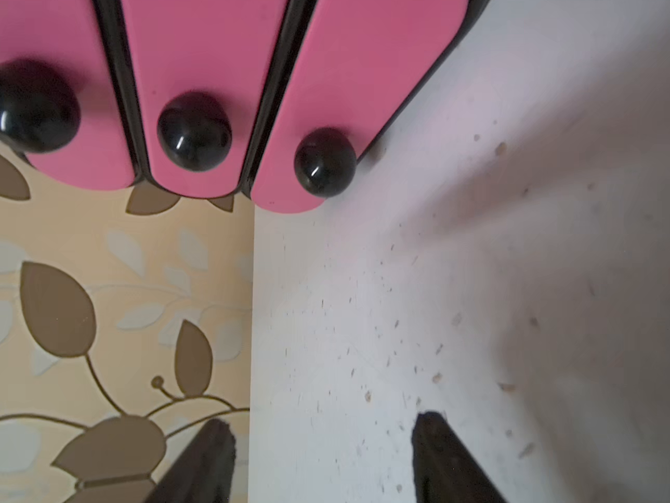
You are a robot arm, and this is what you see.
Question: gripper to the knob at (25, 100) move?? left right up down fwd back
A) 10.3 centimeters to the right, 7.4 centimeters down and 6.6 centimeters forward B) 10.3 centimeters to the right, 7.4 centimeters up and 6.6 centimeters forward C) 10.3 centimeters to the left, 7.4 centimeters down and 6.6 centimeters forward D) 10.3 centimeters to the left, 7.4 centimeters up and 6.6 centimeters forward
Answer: D

